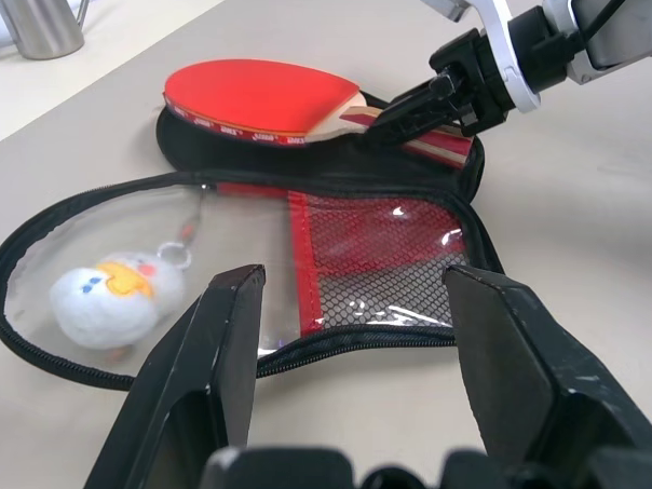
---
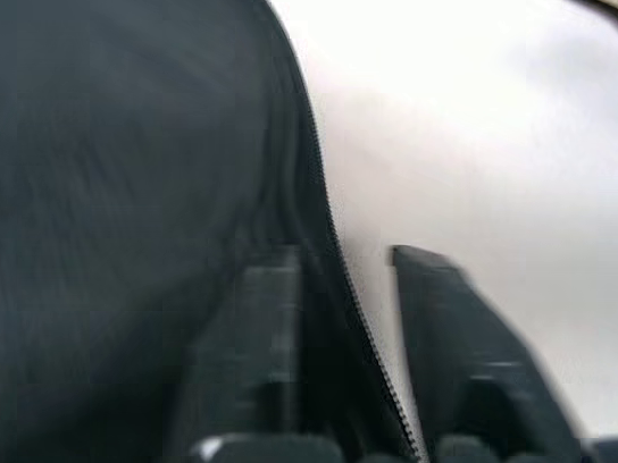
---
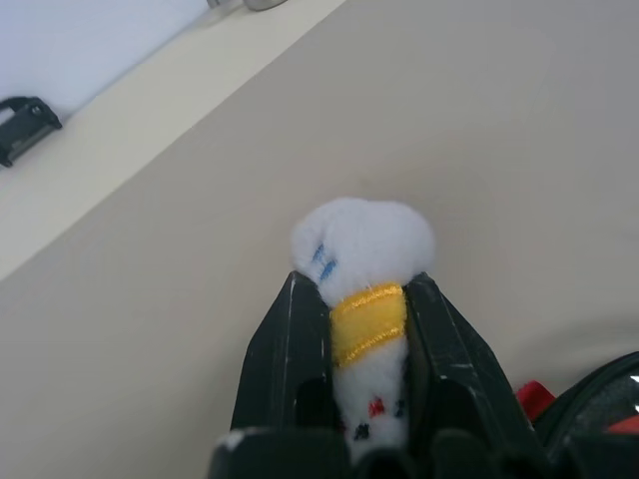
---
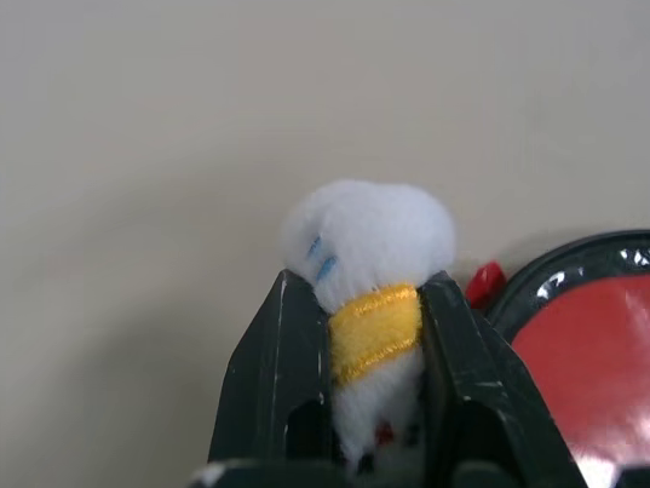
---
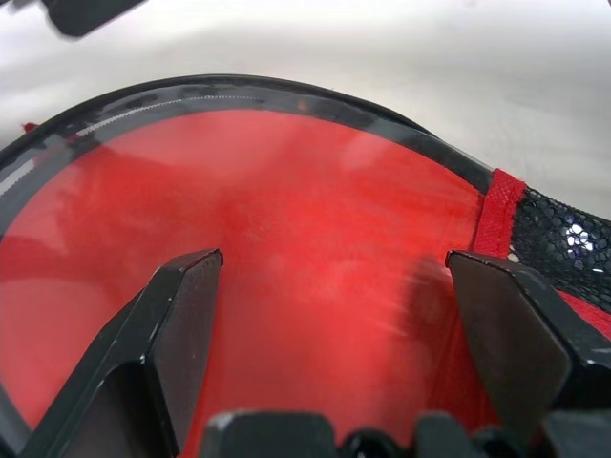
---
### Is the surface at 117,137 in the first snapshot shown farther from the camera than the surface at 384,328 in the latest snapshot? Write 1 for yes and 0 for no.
1

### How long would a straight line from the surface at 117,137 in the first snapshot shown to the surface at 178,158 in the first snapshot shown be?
9.2 cm

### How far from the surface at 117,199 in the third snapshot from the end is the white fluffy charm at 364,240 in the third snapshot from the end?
32.6 cm

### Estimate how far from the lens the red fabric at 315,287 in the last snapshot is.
10.9 cm

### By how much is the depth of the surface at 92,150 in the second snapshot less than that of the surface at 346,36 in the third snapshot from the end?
26.3 cm

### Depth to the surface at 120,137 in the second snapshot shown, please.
11.0 cm

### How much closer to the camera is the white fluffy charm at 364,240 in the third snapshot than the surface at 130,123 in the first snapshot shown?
31.5 cm

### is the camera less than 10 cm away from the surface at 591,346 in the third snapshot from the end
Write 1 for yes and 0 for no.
0

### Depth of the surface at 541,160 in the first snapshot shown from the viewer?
33.8 cm

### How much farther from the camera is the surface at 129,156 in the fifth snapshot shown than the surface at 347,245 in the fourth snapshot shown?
5.8 cm

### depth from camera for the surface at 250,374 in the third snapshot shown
6.3 cm

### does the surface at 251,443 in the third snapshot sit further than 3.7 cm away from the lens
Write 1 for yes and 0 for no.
1

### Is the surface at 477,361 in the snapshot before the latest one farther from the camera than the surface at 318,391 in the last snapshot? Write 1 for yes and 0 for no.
0

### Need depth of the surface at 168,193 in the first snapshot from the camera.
32.1 cm

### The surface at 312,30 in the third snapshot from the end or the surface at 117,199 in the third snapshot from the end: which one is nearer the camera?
The surface at 117,199 in the third snapshot from the end

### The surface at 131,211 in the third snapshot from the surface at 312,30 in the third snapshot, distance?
25.7 cm

